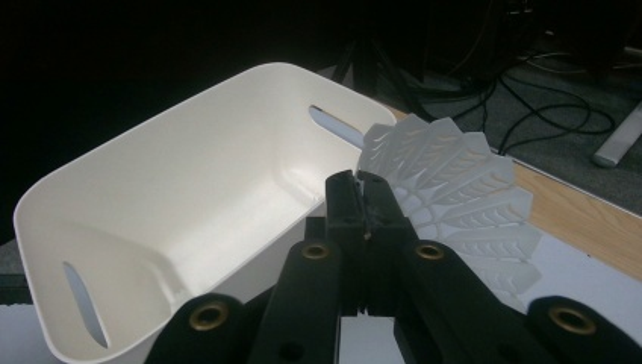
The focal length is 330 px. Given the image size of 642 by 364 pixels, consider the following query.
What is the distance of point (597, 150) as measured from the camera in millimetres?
1166

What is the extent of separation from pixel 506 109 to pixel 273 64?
1430mm

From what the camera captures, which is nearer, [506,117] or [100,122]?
[100,122]

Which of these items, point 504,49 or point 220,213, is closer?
point 220,213

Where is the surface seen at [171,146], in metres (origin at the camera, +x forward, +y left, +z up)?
(0.319, 0.144, 0.034)

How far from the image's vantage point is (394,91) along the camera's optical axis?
1527 mm

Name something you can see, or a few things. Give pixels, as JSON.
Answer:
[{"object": "shuttlecock", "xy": [455, 188]}]

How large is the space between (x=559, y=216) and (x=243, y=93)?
37.4 cm

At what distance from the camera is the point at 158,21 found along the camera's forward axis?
1055 mm

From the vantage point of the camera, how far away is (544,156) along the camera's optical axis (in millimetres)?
1238

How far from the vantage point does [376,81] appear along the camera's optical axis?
5.140 feet

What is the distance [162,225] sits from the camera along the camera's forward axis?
1.149 ft

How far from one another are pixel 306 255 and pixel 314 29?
1.52 m

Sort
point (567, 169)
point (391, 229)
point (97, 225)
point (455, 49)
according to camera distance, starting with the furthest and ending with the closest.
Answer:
point (455, 49) → point (567, 169) → point (97, 225) → point (391, 229)

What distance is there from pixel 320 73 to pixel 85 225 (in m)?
1.41

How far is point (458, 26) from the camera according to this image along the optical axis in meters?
1.26

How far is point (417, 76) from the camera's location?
1489 mm

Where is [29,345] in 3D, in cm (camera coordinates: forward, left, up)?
(32.1, 28.5, -16.0)
